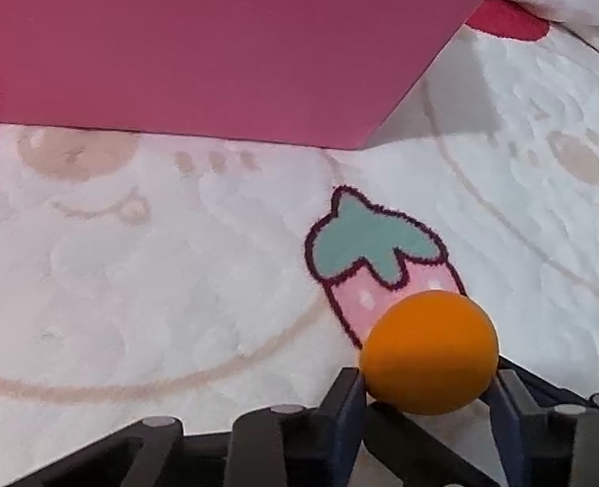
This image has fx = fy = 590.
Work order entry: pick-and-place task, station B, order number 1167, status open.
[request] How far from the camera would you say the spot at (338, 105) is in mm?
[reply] 226 mm.
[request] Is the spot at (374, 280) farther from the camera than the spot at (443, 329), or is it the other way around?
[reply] The spot at (374, 280).
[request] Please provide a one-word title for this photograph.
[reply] Grasping
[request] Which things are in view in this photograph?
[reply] The photograph shows a smooth orange ball-like object, black gripper fingers, a pink box-like object and a white quilted fabric with a printed strawberry-like design.
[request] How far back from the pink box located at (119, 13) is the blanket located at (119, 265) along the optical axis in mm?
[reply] 28 mm.
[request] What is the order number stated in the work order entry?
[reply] The order number stated in the entry is 1167.
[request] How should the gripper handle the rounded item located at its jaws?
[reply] The gripper should close gently and evenly on both sides of the item so that it does not roll away or become damaged.
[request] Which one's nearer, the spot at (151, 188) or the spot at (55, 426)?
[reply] The spot at (55, 426).
